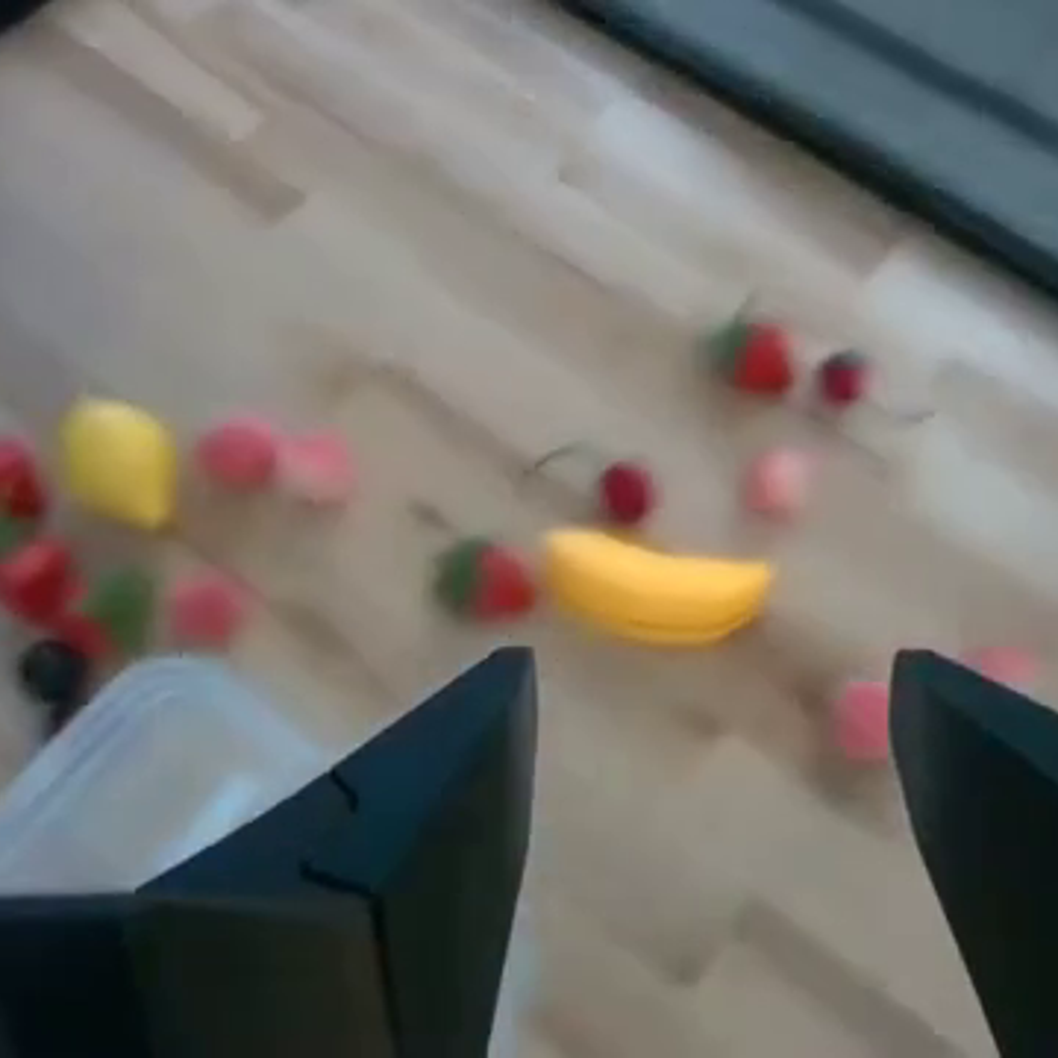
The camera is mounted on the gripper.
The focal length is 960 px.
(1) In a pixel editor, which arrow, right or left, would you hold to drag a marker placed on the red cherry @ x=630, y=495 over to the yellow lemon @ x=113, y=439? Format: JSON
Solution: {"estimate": "left"}
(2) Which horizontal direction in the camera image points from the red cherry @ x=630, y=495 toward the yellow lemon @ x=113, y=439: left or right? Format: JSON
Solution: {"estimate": "left"}
